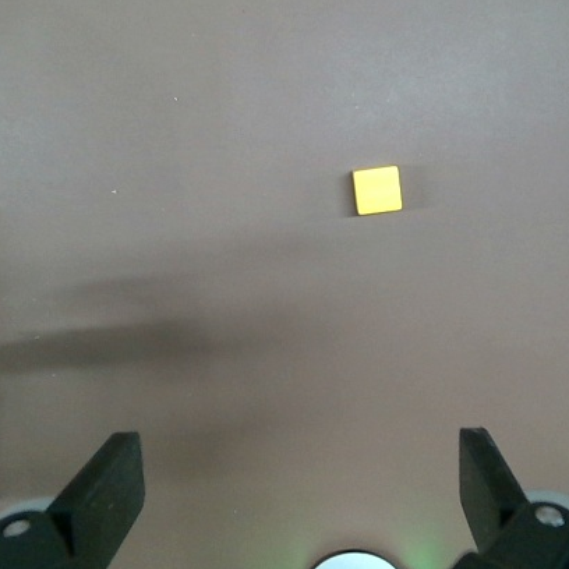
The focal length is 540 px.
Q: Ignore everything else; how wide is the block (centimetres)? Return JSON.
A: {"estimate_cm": 5.4}
